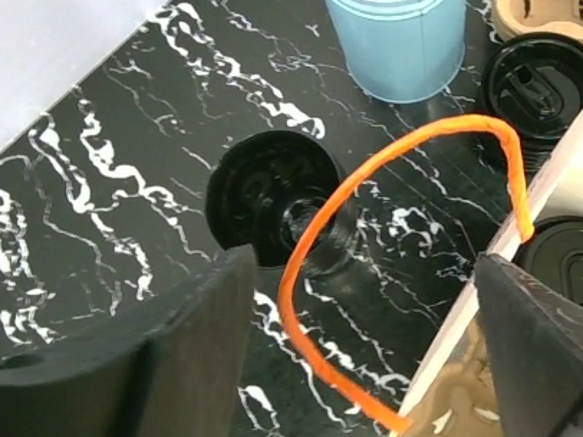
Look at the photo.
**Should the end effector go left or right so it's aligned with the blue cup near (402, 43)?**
Going by the photo, right.

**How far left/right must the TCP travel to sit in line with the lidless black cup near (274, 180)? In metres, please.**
0.07 m left to line up with the lidless black cup near (274, 180).

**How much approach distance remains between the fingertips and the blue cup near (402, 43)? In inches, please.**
Roughly 10 in.

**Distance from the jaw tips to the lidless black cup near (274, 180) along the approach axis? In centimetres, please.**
19 cm along the approach axis.

